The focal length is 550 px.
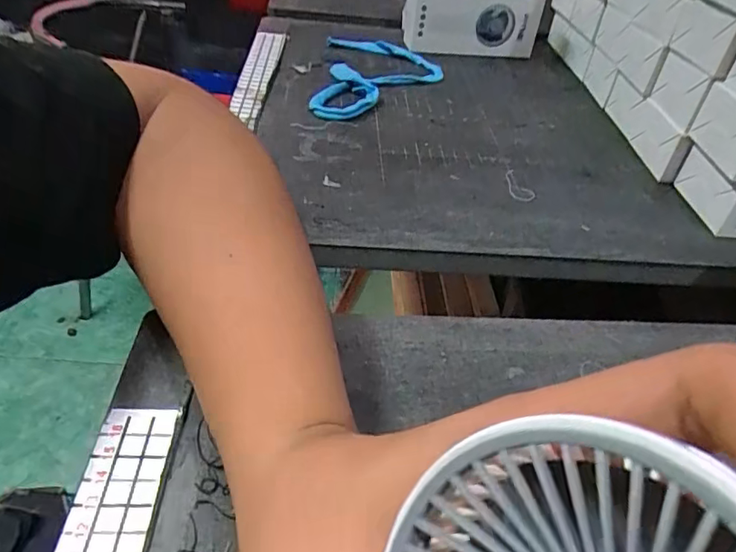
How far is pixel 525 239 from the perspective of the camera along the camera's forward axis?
351mm

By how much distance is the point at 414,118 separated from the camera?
473 mm

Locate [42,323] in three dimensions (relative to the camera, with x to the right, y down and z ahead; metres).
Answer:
(-0.817, 0.118, 1.377)

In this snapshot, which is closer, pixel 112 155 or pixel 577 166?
pixel 112 155

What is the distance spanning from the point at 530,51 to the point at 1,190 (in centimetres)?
56.4

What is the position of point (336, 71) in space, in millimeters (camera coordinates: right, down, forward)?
(-31, -200, 538)

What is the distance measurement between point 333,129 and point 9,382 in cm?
114.5

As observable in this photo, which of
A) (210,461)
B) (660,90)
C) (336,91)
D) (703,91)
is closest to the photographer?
(210,461)

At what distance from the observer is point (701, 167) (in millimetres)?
402

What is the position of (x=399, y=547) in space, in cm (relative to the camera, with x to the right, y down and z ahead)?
(0.5, 4.6, 9.2)

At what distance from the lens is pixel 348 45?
624 millimetres

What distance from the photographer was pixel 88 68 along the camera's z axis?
0.857ft

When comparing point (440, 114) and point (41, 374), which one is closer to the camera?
point (440, 114)

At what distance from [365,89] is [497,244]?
225mm

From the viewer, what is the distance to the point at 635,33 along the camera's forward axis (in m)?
0.480

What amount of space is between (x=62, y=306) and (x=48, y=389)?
0.906ft

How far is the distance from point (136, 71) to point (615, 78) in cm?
43.0

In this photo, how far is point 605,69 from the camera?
537 mm

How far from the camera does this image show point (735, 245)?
0.379m

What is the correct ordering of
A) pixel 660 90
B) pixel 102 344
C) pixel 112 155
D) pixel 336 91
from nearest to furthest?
pixel 112 155
pixel 660 90
pixel 336 91
pixel 102 344

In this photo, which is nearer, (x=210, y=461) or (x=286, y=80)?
(x=210, y=461)

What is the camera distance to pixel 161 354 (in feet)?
0.860

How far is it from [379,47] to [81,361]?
1.083m
